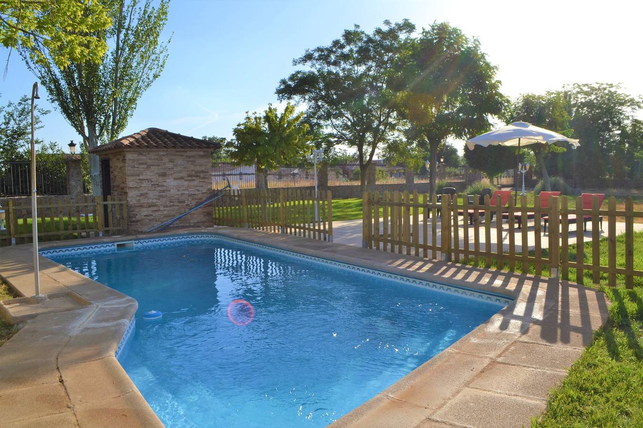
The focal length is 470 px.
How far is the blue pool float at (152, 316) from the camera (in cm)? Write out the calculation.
Edge pixels: (143, 315), (162, 315)
Physical size ≈ 25.1 cm
Size in pixels = 162 - 143 = 19 px
Depth = focal length * physical size / size in pixels = 470 * 25.1 / 19 = 620.9 cm
